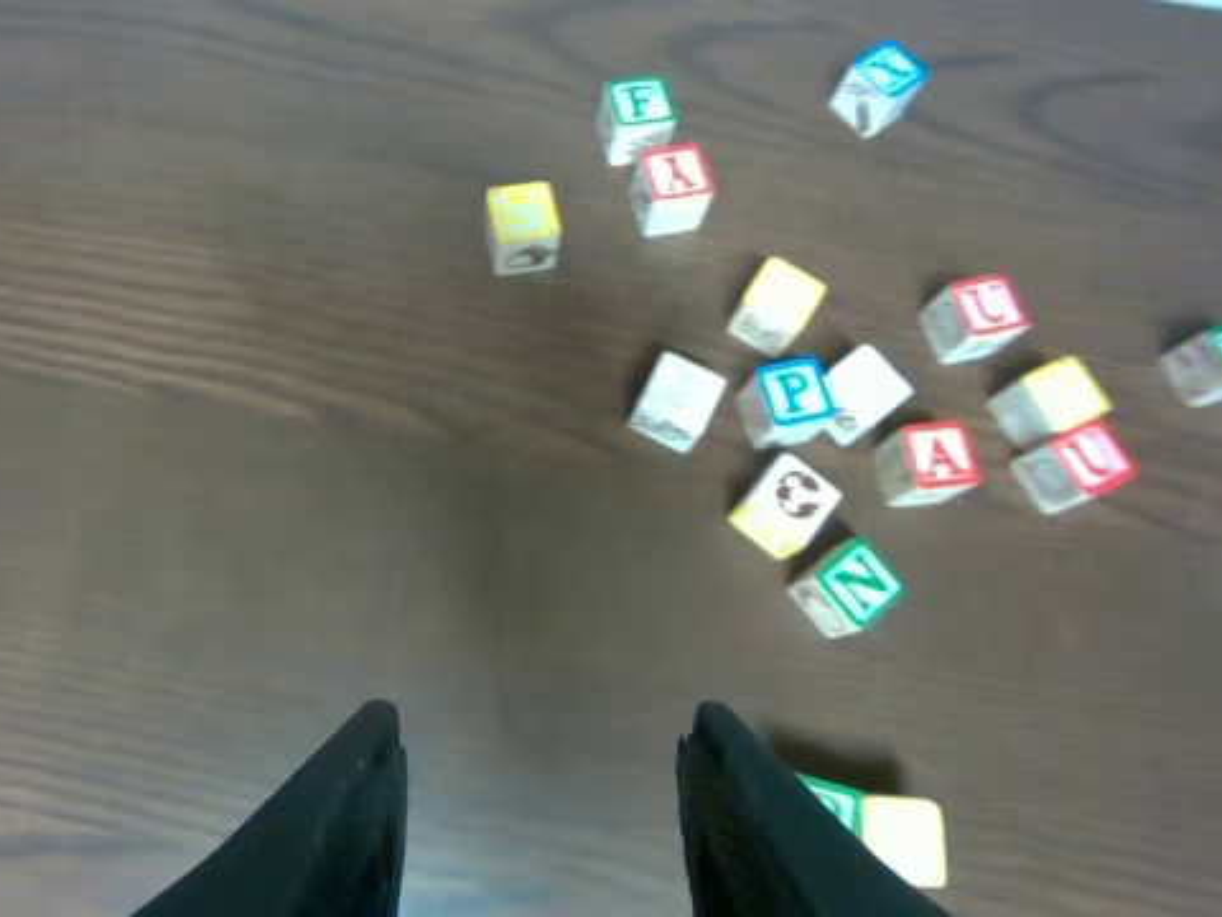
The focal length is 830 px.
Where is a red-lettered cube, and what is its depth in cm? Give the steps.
Pixel: (927, 469)
Endpoints: (917, 423), (936, 500)
Size in the image = √((936 − 917)² + (500 − 423)²) = 79 px
True size ≈ 3.4 cm
Distance = focal length × true size / size in the image = 830 × 3.4 / 79 = 35.7 cm
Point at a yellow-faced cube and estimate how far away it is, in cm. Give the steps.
Pixel: (520, 207)
Endpoints: (517, 184), (529, 270)
Size in the image = √((529 − 517)² + (270 − 184)²) = 87 px
True size ≈ 4.0 cm
Distance = focal length × true size / size in the image = 830 × 4.0 / 87 = 38.2 cm
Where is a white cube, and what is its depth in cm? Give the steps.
Pixel: (673, 182)
Endpoints: (666, 146), (678, 229)
Size in the image = √((678 − 666)² + (229 − 146)²) = 84 px
True size ≈ 4.0 cm
Distance = focal length × true size / size in the image = 830 × 4.0 / 84 = 39.5 cm
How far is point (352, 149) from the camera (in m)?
0.423
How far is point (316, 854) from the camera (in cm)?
6.2
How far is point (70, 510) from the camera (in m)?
0.352
